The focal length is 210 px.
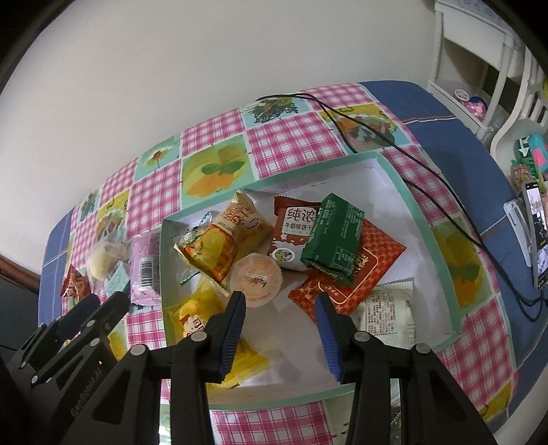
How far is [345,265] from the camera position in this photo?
0.553 ft

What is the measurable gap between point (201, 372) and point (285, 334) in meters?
0.14

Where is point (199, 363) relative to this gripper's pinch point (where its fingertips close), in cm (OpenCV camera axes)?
(-3.0, 0.8, -6.5)

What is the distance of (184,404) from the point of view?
0.137ft

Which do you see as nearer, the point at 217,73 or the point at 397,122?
the point at 397,122

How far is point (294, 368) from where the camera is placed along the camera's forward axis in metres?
0.17

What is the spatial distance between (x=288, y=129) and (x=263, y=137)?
0.04 metres

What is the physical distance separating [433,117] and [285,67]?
30.2 centimetres

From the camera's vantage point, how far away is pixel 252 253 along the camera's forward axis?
188 millimetres

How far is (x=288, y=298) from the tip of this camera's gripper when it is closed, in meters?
0.08

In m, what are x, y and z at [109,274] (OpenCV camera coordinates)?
(-0.254, 0.050, 0.240)

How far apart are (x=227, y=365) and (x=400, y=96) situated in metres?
0.49

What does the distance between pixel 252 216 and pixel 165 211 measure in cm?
16.2

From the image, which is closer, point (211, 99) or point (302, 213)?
point (302, 213)

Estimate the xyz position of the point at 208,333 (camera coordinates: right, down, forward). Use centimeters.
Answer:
(-2.9, 3.9, 8.0)

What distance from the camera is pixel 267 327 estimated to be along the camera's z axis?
0.20m

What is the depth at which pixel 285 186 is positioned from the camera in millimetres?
243

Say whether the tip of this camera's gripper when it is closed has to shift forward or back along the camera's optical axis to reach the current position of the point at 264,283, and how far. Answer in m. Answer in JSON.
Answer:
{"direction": "forward", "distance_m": 0.047}

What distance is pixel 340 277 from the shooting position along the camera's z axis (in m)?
0.17

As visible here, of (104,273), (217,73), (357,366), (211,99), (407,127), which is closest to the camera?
(357,366)

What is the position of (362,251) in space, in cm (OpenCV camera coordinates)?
(8.1, 1.0, 19.0)

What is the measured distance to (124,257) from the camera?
258mm

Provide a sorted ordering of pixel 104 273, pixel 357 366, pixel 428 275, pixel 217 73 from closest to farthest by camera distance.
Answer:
pixel 357 366 → pixel 428 275 → pixel 104 273 → pixel 217 73

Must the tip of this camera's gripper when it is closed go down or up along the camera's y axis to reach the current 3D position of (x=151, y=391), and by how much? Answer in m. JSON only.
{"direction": "down", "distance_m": 0.018}

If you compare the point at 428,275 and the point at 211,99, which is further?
the point at 211,99

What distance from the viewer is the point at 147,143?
356 millimetres

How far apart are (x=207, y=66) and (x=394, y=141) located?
13.75 inches
